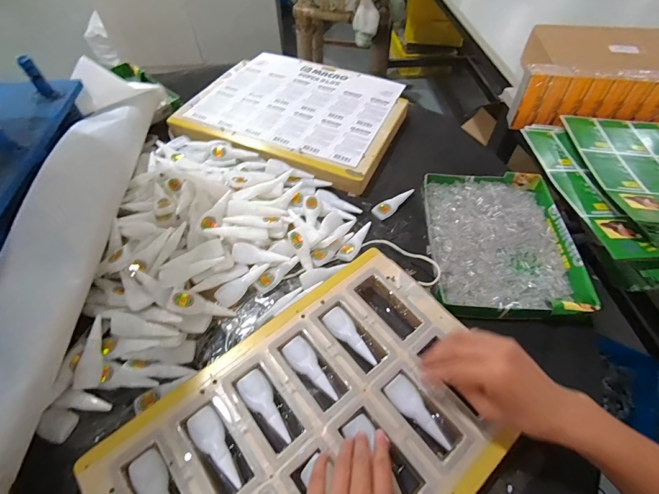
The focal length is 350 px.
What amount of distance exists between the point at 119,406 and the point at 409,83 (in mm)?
2462

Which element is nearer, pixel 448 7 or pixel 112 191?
pixel 112 191

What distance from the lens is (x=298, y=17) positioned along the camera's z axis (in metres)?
1.612

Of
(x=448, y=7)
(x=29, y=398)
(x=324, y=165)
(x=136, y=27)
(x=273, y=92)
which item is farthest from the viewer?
(x=136, y=27)

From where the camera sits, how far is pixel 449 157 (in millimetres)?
726

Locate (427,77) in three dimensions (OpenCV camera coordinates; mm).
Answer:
(660, -1142, 2297)

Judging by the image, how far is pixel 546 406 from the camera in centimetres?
29.5

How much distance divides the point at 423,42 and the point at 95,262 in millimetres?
2395

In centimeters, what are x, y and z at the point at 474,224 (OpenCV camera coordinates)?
(23.5, -3.7, 55.1)

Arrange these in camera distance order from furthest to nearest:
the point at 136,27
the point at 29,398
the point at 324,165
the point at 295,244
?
the point at 136,27 → the point at 324,165 → the point at 295,244 → the point at 29,398

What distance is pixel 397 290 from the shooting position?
463mm

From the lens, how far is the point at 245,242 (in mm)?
514

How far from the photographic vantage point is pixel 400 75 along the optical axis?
95.50 inches

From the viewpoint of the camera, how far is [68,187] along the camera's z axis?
491 millimetres

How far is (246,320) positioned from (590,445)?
1.298 ft

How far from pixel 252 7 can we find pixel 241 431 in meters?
2.334

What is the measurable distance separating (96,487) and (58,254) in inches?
10.91

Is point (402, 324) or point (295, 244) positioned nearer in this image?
point (402, 324)

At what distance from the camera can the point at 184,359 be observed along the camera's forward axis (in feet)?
1.467

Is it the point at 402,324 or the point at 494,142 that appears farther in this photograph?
the point at 494,142

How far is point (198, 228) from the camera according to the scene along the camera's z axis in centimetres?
50.4

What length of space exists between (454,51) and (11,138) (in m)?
2.365

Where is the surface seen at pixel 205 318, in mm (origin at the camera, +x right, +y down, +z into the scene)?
(-163, 95, 468)
